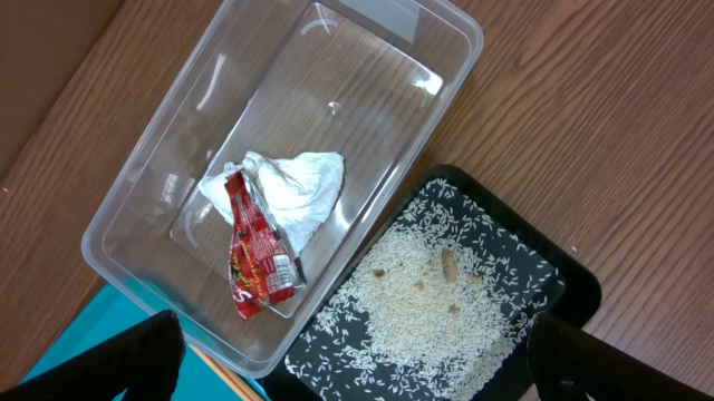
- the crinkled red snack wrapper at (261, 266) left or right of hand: left
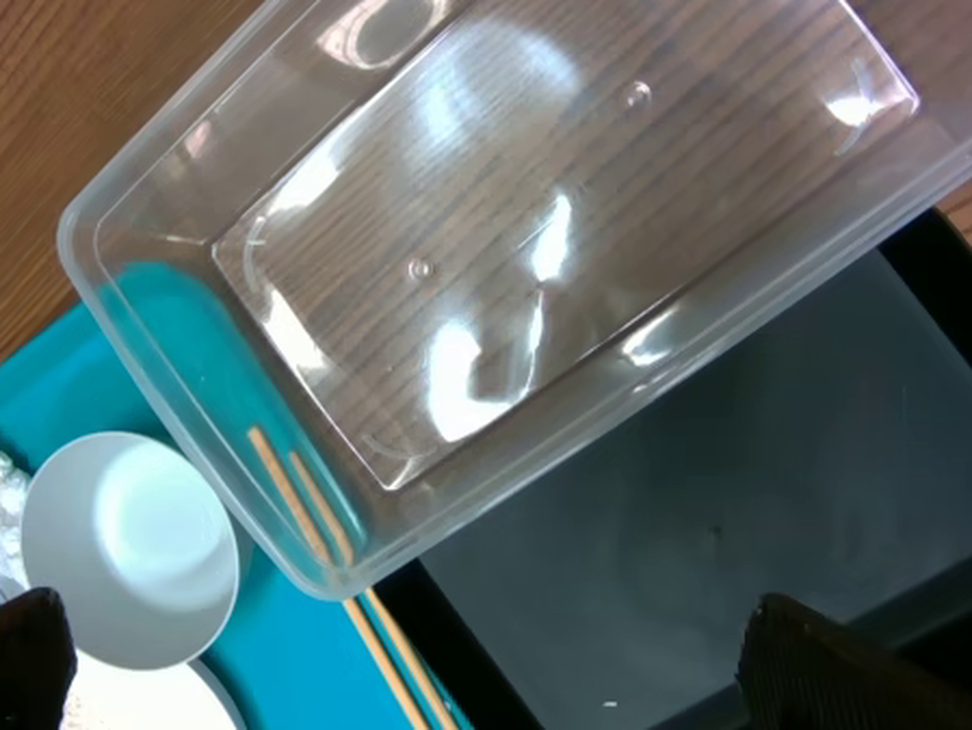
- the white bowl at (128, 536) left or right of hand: left
